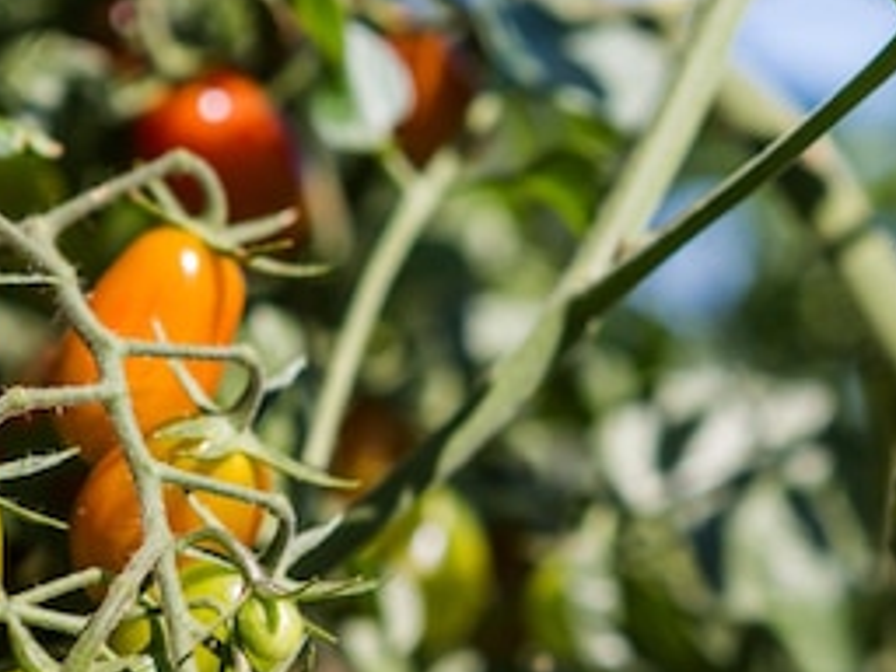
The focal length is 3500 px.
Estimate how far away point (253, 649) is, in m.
0.522
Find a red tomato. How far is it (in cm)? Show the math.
Pixel: (155, 313)
Endpoints: (78, 446), (208, 246)
Size in the image = √((208 - 78)² + (446 - 246)²) = 239 px
True size ≈ 4.2 cm
Distance from the camera = focal length × true size / size in the image = 3500 × 4.2 / 239 = 61.5 cm
